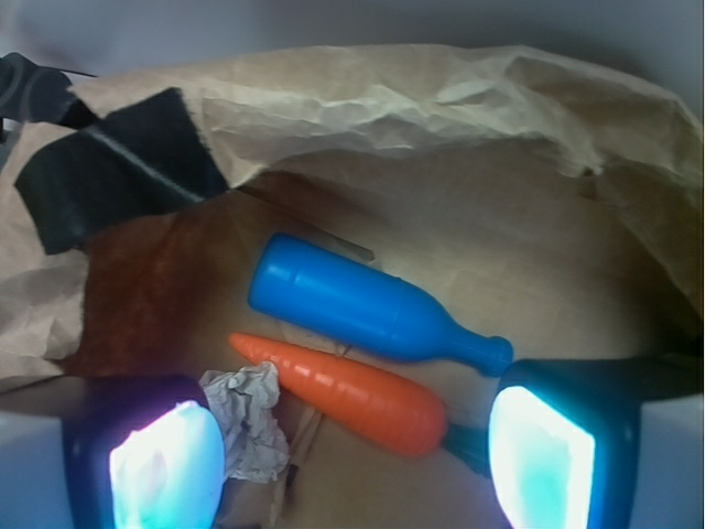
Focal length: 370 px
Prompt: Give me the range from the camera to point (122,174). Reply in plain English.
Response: 0.069 m.

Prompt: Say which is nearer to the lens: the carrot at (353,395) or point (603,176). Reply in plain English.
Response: Point (603,176) is closer.

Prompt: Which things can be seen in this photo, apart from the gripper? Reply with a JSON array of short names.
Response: ["blue bottle", "orange carrot", "crumpled white paper", "brown paper", "black tape"]

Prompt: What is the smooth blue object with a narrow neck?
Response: A plastic bottle

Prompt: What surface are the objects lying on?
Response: They are lying on creased brown paper.

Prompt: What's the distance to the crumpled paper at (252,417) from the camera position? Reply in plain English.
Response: The depth is 0.132 m.

